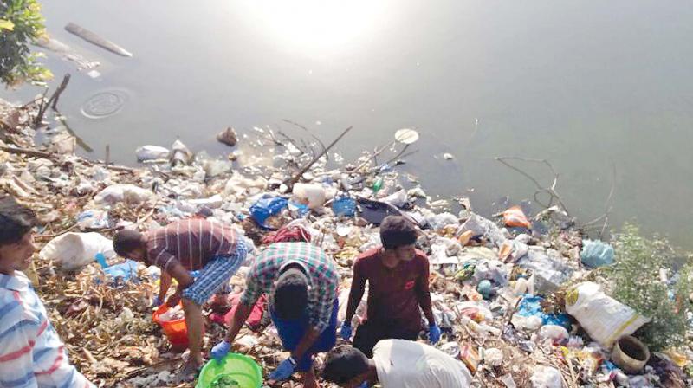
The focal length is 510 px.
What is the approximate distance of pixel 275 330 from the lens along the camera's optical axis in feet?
11.1

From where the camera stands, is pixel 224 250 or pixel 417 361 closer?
pixel 417 361

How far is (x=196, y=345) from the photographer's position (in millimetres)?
2936

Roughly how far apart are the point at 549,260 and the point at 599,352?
1250 millimetres

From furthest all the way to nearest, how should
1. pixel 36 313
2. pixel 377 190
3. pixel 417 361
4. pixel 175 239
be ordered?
pixel 377 190 > pixel 175 239 > pixel 417 361 > pixel 36 313

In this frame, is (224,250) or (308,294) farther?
(224,250)

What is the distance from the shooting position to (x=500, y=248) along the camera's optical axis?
16.6 feet

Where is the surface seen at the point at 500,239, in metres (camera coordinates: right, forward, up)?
(1.62, 5.34, -0.48)

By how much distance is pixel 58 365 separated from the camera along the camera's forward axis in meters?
1.82

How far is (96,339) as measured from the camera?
313 centimetres

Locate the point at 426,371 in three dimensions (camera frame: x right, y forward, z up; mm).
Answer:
(347, 2191, -767)

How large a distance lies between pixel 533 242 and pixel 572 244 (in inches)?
18.0

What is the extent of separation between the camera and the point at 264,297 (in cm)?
362

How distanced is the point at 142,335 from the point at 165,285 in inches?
14.1

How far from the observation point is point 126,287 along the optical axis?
11.6 feet

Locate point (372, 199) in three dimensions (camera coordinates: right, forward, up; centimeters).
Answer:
(29, 570, -6)

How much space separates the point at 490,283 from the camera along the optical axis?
14.7 ft

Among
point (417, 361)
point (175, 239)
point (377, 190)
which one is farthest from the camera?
point (377, 190)

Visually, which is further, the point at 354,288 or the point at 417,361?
the point at 354,288

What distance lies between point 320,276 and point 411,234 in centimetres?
50

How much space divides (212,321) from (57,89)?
521cm

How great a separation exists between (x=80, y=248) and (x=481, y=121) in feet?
18.3

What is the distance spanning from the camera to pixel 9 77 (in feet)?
19.1
